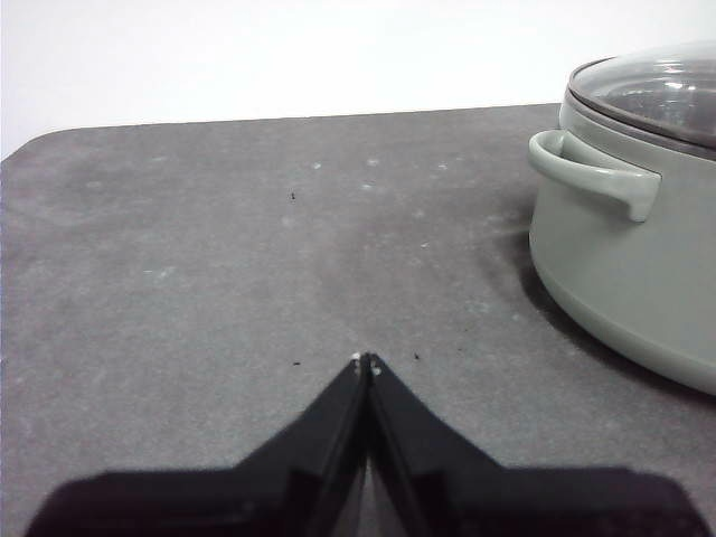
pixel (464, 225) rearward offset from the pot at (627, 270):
191 mm.
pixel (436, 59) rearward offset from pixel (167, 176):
172 mm.
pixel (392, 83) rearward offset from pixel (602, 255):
465 mm.
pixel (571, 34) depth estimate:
731 mm.
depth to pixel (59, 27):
640 mm.
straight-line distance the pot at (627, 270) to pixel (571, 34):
602 mm.
